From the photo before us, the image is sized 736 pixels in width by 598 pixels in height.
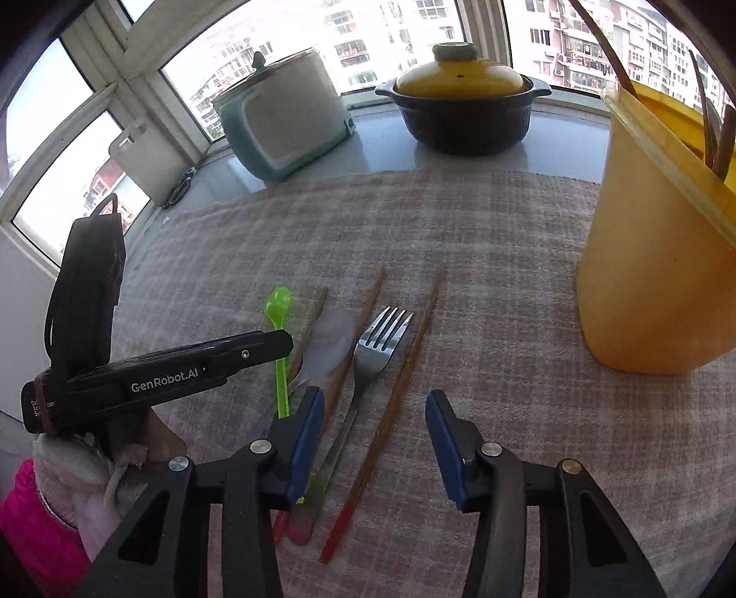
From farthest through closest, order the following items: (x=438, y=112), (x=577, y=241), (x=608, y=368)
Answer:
(x=438, y=112) > (x=577, y=241) > (x=608, y=368)

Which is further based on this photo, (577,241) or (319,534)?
(577,241)

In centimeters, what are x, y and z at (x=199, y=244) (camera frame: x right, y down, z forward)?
(-24.1, -10.8, 33.7)

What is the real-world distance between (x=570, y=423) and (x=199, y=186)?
0.690 m

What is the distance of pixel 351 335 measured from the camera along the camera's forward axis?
0.198 meters

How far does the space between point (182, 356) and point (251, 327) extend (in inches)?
5.00

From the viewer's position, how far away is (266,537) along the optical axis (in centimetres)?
4.6

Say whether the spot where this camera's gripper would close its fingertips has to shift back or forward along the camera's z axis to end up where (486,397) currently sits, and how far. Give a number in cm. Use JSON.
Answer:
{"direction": "forward", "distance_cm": 2.4}

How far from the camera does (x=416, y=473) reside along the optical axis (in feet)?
0.476

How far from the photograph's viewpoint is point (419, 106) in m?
0.213

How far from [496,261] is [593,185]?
16.1cm

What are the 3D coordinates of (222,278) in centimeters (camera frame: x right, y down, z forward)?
(-16.2, -4.6, 27.8)

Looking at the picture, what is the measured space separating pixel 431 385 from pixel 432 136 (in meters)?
0.252

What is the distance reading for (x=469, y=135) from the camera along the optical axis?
228 mm

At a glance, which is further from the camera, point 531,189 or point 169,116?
point 169,116

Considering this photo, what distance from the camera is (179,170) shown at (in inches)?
20.54

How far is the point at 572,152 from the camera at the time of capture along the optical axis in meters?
0.226

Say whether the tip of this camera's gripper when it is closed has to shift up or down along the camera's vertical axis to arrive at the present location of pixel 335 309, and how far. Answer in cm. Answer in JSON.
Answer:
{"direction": "up", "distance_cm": 4.5}

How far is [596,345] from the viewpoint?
0.131 meters

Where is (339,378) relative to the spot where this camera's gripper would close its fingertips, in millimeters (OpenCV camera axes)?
(-22, 2, 56)

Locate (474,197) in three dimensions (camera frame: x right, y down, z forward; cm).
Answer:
(9.3, -11.0, 22.5)

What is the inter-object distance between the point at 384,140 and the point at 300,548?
43.1cm

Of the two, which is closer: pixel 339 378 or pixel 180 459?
pixel 180 459

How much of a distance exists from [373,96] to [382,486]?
0.542 meters

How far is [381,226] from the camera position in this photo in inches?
9.43

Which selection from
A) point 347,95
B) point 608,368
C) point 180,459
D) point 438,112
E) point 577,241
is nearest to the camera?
point 180,459

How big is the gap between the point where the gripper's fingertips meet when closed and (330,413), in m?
0.060
